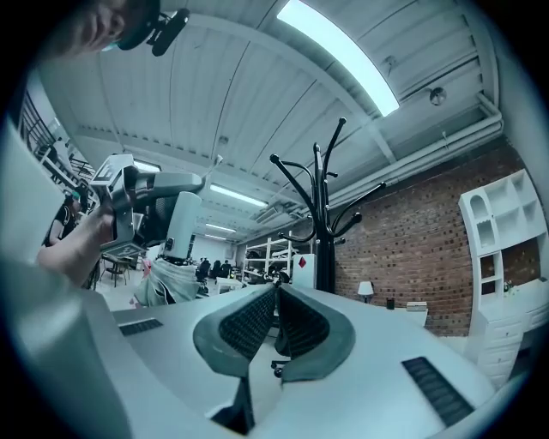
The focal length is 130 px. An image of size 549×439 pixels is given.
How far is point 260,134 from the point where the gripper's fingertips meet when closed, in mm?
1926

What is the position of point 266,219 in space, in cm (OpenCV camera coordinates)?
(-34.4, -0.8, 382.8)

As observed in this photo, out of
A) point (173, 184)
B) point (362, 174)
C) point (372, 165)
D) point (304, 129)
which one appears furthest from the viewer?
point (362, 174)

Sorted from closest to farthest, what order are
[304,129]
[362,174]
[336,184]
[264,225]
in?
[304,129]
[362,174]
[336,184]
[264,225]

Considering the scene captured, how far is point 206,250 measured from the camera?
15.802 ft

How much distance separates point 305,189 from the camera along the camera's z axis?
107.06 inches

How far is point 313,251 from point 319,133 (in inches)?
89.28

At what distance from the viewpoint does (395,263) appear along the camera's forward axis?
4.508 ft

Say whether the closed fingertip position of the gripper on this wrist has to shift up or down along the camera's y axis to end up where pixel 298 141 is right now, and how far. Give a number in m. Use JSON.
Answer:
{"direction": "up", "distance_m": 1.152}

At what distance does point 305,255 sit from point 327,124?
1.977m

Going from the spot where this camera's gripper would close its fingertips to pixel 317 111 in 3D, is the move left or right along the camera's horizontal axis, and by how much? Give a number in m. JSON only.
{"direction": "right", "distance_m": 0.463}

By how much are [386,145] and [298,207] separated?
2.206m

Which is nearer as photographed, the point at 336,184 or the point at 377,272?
the point at 377,272

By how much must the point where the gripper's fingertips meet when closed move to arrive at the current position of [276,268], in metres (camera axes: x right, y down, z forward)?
(-0.026, 1.198, 3.101)

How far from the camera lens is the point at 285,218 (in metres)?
3.705

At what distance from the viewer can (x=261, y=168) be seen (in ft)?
7.348

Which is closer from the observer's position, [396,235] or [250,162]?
[396,235]

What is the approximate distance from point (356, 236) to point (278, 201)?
2.006m

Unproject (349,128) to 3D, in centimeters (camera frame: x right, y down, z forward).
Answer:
(90.4, -116.4, 130.9)

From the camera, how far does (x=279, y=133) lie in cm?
154.1

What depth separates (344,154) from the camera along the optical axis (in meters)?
1.727

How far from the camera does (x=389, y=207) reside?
1.620 m

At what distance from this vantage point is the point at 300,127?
4.678 feet

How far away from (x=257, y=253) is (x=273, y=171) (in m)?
3.148

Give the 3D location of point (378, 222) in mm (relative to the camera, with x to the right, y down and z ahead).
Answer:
(1581, 36, 1735)

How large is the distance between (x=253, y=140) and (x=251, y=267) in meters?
4.161

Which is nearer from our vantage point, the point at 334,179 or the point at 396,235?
the point at 396,235
